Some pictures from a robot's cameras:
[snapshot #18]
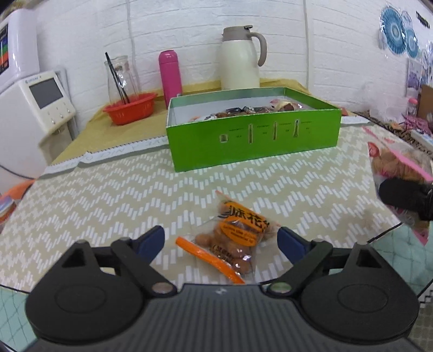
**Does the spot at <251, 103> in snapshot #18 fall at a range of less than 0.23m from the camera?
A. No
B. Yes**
A. No

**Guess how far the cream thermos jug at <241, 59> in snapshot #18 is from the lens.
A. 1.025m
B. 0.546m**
B. 0.546m

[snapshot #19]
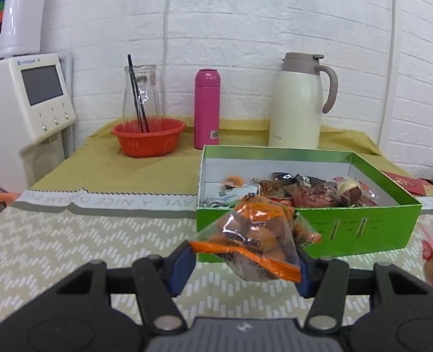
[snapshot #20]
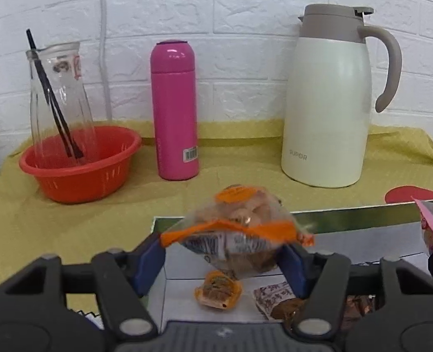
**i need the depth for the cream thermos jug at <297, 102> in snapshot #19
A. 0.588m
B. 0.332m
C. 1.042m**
A. 0.588m

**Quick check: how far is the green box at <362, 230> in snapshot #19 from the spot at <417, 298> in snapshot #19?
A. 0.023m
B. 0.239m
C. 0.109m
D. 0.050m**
B. 0.239m

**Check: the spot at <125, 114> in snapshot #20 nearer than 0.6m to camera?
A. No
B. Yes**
B. Yes

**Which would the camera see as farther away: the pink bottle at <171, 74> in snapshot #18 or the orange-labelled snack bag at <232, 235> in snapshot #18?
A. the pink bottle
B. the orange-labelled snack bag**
A. the pink bottle

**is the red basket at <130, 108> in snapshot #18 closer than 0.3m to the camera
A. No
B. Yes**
A. No

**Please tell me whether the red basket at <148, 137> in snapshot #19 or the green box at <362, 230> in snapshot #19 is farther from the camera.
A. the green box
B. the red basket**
B. the red basket

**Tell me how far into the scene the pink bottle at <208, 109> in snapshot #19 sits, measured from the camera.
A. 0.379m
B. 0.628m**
B. 0.628m

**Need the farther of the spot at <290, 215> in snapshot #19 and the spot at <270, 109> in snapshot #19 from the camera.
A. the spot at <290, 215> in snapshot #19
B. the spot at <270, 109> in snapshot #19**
B. the spot at <270, 109> in snapshot #19

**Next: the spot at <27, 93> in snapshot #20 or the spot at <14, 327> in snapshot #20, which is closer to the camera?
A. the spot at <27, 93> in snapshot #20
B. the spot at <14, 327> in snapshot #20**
B. the spot at <14, 327> in snapshot #20

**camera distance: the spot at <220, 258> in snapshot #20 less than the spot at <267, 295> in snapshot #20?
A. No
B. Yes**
B. Yes

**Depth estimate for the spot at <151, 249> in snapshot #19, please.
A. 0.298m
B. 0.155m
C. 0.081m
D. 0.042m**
A. 0.298m

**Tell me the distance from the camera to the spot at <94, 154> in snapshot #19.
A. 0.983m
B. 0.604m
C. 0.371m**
B. 0.604m

